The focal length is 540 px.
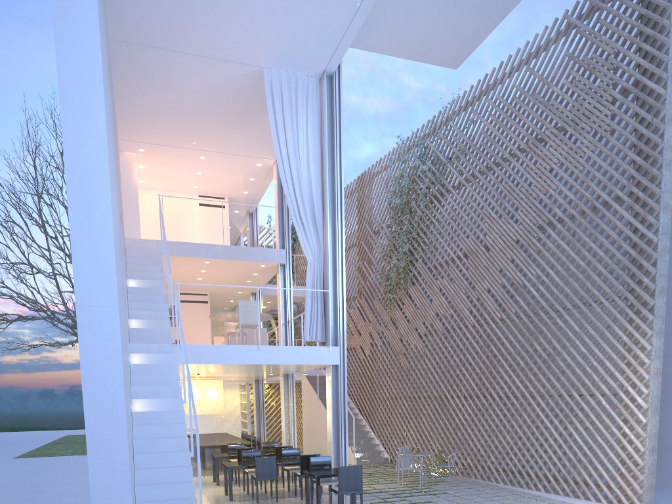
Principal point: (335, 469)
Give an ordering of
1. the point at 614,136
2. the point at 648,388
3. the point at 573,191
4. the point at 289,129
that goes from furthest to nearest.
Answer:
the point at 573,191
the point at 614,136
the point at 289,129
the point at 648,388

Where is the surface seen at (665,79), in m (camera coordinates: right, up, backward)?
(2.38, 2.82, -3.91)

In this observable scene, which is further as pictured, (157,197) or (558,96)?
(157,197)

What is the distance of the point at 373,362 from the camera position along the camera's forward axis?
7.95 meters

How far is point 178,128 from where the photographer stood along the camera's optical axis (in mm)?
5615

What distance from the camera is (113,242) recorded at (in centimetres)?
260

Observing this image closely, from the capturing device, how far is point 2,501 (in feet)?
17.0

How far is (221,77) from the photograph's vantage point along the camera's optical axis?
4747 millimetres

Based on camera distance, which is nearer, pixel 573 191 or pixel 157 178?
pixel 573 191

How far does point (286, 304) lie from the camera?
6.67 metres

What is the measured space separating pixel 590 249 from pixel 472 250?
1504 mm

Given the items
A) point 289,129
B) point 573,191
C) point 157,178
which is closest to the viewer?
point 289,129

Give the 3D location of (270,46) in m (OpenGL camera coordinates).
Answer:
(-0.52, 3.40, -4.34)

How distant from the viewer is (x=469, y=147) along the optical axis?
579cm

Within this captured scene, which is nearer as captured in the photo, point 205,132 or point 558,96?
point 558,96

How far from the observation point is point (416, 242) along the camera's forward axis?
22.3 ft

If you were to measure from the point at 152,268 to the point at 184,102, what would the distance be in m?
1.56

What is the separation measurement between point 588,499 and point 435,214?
12.3 feet

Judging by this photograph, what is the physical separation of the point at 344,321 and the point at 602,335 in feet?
7.24

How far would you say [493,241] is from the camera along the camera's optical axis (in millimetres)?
5483

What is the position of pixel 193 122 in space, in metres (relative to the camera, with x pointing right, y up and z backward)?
(-1.45, 3.53, -5.50)

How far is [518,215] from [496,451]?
2302 mm

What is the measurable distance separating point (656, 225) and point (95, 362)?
4005 mm
